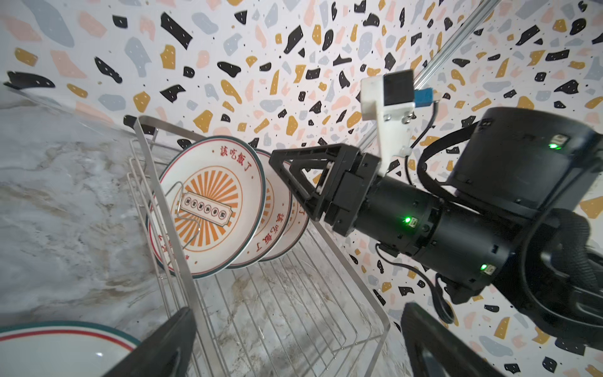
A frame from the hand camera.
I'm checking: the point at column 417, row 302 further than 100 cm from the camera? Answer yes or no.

No.

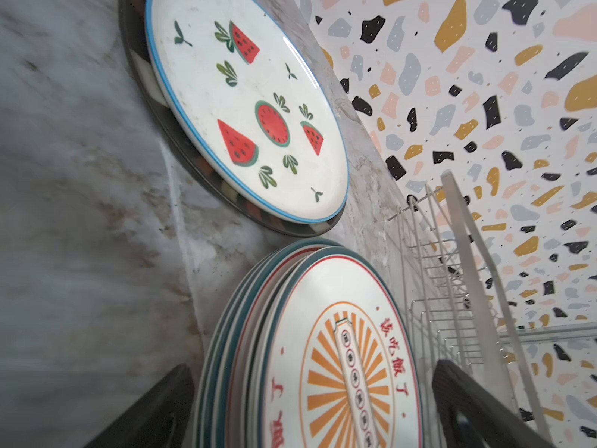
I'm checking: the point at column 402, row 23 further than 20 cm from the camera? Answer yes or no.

Yes.

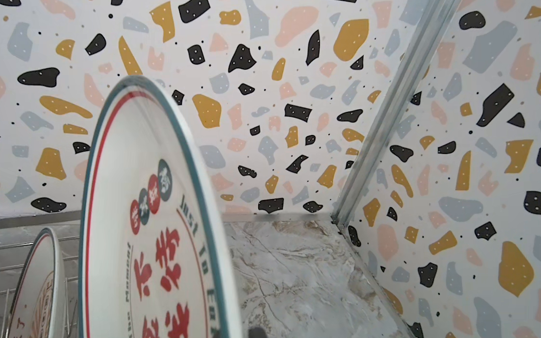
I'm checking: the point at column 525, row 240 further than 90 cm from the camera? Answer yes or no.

No.

